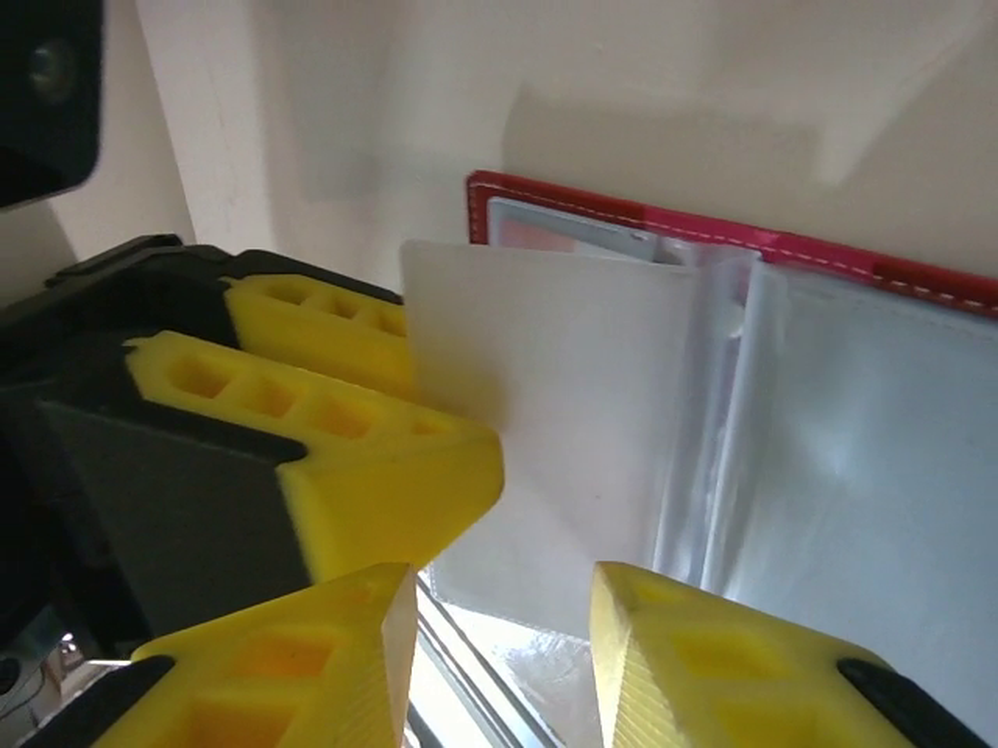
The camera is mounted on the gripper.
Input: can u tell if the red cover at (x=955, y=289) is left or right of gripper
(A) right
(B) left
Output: A
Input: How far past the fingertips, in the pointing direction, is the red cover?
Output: 0.6 cm
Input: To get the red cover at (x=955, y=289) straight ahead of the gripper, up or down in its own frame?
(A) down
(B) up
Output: B
